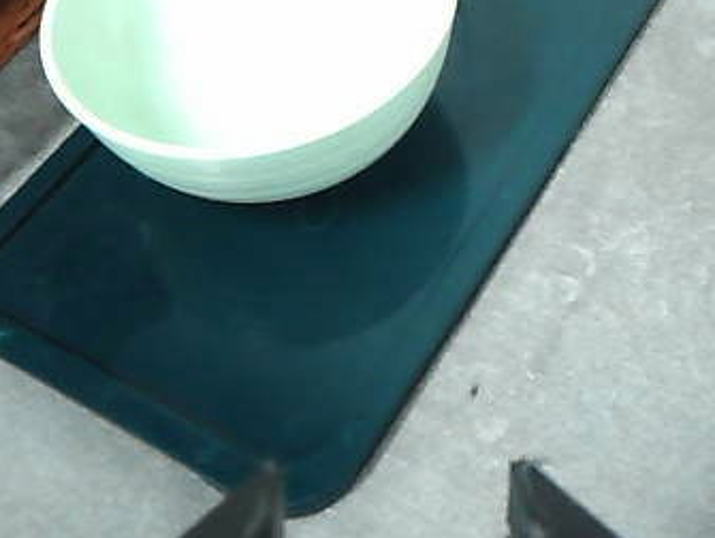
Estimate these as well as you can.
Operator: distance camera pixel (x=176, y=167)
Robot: 28.1cm
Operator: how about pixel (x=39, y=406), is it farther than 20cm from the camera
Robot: Yes
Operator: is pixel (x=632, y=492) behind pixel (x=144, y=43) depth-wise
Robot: No
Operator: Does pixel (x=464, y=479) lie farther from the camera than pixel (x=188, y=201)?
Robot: No
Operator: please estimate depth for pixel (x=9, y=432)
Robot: 30.5cm
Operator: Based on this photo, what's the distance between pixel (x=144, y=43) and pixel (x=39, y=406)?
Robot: 13.1cm
